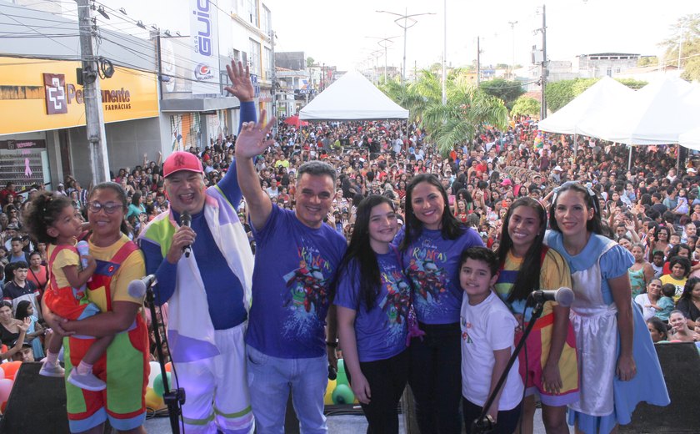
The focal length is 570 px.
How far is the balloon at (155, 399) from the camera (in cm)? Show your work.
Edge pixels: (151, 387), (151, 410)
Physical span ~ 15.4 cm
Apparent span = 410 - 387 = 23 px
Depth = focal length * physical span / apparent span = 570 * 15.4 / 23 = 381.7 cm
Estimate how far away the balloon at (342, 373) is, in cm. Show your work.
Edge pixels: (339, 358), (345, 384)
Physical span ~ 19.7 cm
Apparent span = sqrt((345 - 339)**2 + (384 - 358)**2) = 27 px
Depth = focal length * physical span / apparent span = 570 * 19.7 / 27 = 415.9 cm
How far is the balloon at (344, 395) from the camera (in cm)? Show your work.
Edge pixels: (331, 396), (354, 396)
Physical span ~ 15.8 cm
Apparent span = 354 - 331 = 23 px
Depth = focal length * physical span / apparent span = 570 * 15.8 / 23 = 391.6 cm
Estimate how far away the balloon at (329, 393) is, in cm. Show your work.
Edge pixels: (332, 380), (327, 405)
Physical span ~ 18.1 cm
Apparent span = sqrt((332 - 327)**2 + (405 - 380)**2) = 25 px
Depth = focal length * physical span / apparent span = 570 * 18.1 / 25 = 412.7 cm
